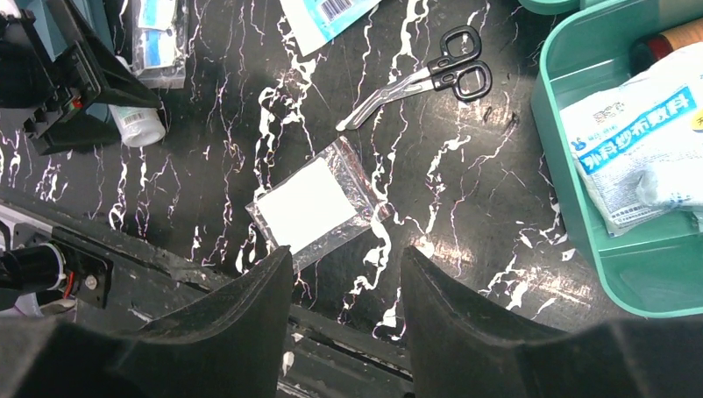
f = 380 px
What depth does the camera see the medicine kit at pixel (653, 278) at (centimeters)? 24 cm
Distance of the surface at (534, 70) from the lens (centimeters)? 31 cm
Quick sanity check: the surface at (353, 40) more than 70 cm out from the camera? no
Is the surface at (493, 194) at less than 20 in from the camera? yes
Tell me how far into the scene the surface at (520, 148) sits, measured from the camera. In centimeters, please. 31 cm
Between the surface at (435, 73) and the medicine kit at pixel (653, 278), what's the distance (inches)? 9 in
